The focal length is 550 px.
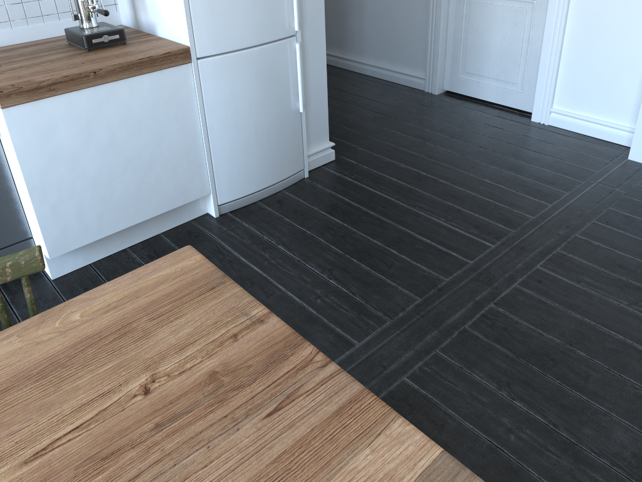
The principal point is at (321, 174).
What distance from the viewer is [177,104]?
246 cm

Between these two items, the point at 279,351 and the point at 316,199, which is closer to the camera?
the point at 279,351

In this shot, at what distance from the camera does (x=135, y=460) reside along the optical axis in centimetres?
83

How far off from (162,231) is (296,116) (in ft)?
2.98

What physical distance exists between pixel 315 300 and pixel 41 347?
129 cm

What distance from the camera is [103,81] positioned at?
2199 mm

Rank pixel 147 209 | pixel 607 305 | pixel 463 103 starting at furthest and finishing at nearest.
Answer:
pixel 463 103 > pixel 147 209 > pixel 607 305

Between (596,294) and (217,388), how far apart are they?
178 centimetres

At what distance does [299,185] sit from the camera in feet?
10.1

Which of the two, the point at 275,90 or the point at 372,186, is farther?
the point at 372,186

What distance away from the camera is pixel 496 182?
9.91 feet

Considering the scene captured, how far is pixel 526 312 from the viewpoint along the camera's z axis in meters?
2.11

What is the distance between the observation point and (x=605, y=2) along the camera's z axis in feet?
10.5

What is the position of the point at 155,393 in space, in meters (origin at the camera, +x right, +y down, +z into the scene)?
(-0.28, 0.37, 0.94)

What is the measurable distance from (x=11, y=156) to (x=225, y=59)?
3.18 ft

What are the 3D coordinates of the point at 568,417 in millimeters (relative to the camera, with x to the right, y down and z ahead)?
(760, 742, 1691)

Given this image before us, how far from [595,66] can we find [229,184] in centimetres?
232

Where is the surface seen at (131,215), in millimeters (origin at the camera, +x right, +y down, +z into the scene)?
(-852, 182, 2487)

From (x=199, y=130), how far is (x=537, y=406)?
1774 millimetres

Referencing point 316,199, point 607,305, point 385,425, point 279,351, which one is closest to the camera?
point 385,425

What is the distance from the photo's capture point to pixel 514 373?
6.08 feet

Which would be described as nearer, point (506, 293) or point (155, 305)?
point (155, 305)

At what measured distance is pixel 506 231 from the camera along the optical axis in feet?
8.53
